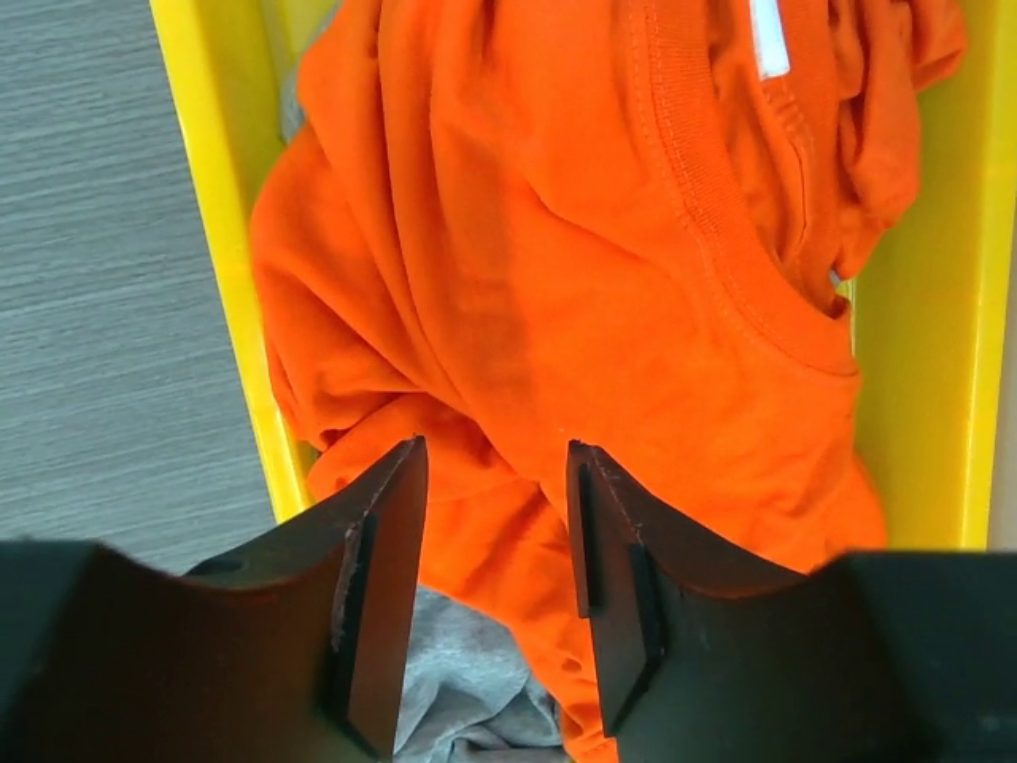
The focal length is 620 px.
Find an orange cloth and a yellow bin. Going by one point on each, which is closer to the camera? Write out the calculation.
Orange cloth: at (545, 226), depth ≈ 16.8 cm
Yellow bin: at (930, 294), depth ≈ 22.5 cm
Compare the depths: 16.8 < 22.5
Answer: orange cloth
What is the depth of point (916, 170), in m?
0.191
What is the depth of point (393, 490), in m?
0.107
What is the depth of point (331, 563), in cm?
7.5
